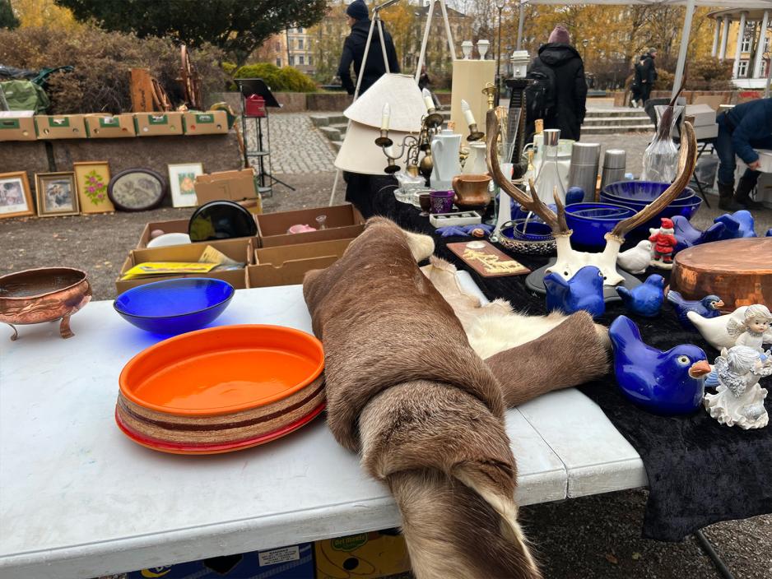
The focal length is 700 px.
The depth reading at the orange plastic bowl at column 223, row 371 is 114 centimetres.
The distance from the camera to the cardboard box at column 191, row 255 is 208 centimetres.
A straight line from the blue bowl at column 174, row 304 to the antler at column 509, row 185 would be 73 centimetres long.
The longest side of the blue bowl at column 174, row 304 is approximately 23 centimetres.
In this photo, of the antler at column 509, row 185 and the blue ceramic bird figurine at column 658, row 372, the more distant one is the antler.
